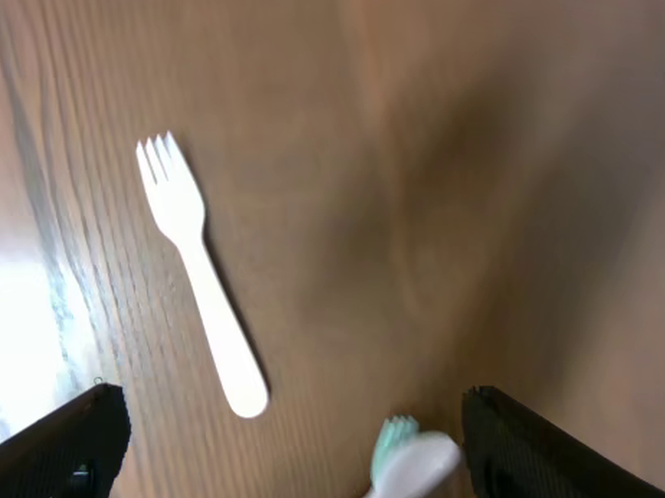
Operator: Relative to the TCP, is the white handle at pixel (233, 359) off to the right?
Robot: no
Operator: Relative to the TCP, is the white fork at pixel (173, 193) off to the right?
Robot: no
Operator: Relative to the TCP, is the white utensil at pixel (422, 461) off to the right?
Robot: yes
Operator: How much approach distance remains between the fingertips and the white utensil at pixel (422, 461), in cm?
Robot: 12.6 centimetres
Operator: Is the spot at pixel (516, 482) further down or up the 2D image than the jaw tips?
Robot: down
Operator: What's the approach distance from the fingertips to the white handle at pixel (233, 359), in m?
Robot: 0.141 metres
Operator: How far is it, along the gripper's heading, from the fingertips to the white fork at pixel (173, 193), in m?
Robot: 0.175 metres
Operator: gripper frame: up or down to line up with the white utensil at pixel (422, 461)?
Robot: down
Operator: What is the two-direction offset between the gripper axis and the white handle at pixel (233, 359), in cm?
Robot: left 3.2 centimetres / down 10.4 centimetres
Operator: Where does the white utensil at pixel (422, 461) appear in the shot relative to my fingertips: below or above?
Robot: below
